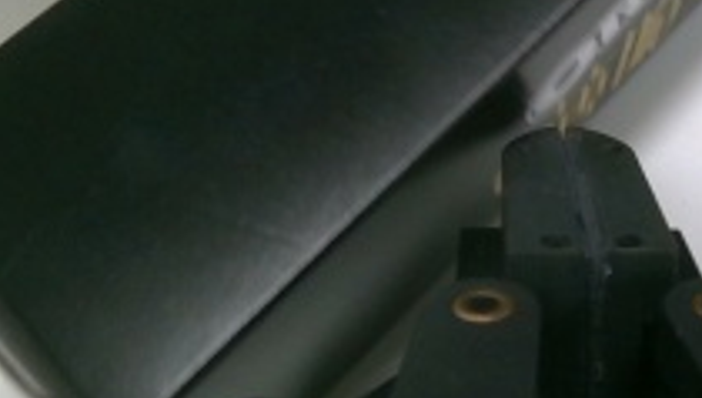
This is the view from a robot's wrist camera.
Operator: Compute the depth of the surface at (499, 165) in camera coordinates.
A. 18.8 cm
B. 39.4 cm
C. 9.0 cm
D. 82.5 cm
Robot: C
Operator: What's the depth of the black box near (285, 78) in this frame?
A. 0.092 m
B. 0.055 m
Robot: A
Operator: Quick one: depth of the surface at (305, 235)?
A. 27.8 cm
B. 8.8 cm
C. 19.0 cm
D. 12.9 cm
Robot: B
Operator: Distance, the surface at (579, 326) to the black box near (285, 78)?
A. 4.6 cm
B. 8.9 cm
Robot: A
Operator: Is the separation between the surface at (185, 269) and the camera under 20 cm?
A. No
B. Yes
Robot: B
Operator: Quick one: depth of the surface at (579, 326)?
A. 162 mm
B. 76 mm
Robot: B
